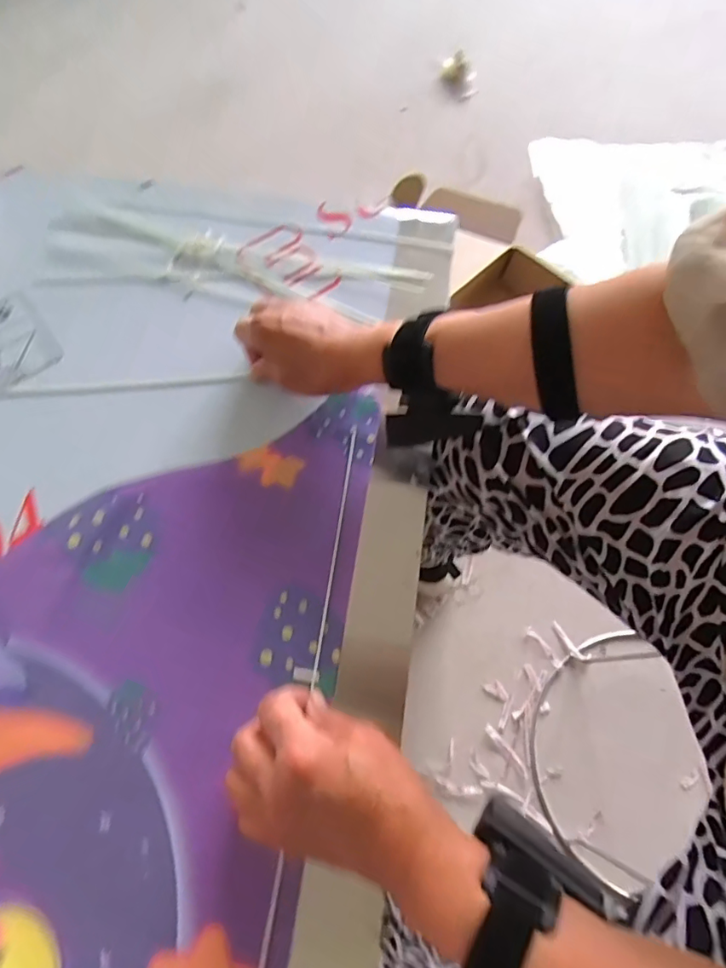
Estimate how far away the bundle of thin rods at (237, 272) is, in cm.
48.8
